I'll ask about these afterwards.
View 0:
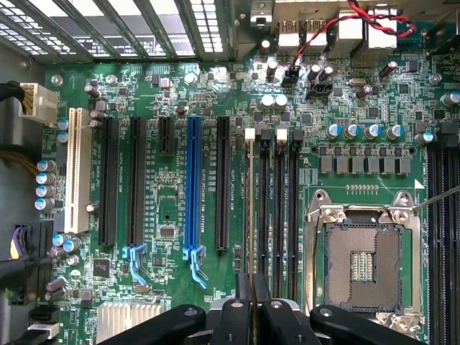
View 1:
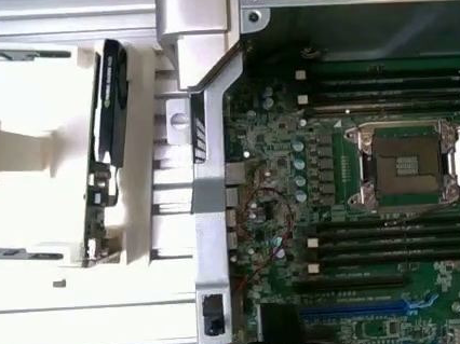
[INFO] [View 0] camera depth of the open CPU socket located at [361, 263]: 7.5 inches
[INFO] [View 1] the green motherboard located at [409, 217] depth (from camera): 14.0 inches
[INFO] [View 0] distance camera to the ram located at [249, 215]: 7.5 inches
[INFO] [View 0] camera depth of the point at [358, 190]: 7.7 inches
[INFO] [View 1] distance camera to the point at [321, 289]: 13.9 inches
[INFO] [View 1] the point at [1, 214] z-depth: 14.7 inches
